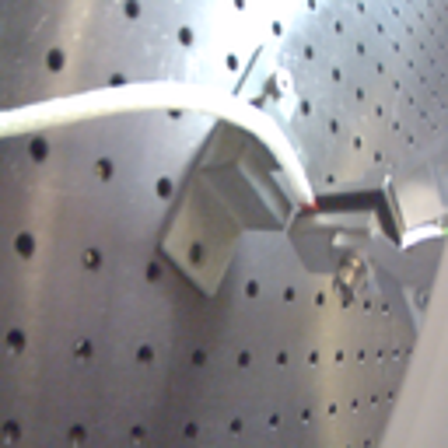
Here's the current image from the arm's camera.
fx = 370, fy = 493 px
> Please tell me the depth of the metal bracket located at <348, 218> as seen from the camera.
0.111 meters.
